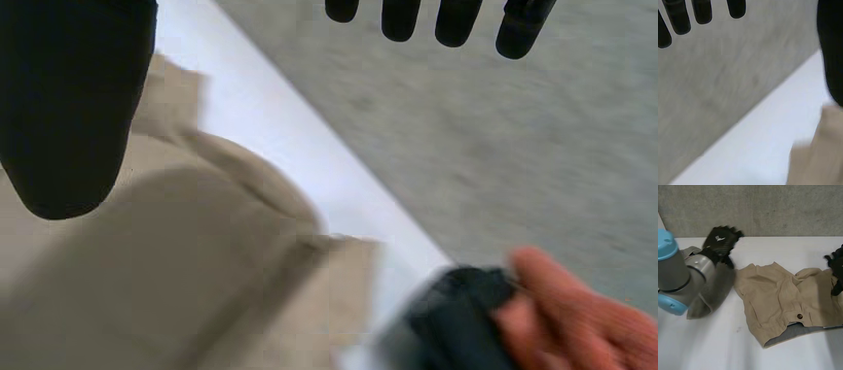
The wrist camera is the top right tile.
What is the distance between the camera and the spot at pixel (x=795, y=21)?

0.815 meters

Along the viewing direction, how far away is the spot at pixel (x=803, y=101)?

0.528 meters

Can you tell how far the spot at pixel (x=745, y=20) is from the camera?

0.701 meters

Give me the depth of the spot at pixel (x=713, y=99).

0.629 meters

